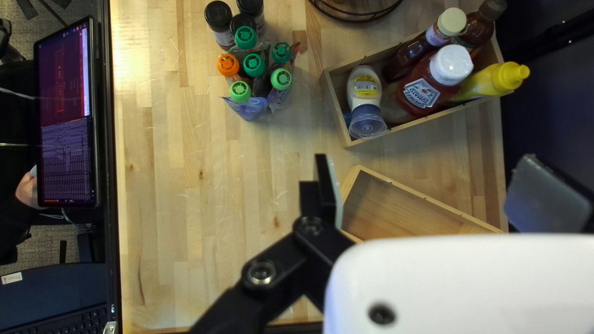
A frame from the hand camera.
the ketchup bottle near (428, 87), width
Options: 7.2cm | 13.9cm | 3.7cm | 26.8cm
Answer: 7.2cm
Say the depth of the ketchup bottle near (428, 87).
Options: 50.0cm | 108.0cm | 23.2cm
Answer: 50.0cm
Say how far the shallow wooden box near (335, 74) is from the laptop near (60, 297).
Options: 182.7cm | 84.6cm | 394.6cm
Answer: 84.6cm
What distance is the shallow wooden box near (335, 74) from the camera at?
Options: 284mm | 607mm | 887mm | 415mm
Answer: 607mm
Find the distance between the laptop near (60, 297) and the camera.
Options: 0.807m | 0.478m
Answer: 0.807m
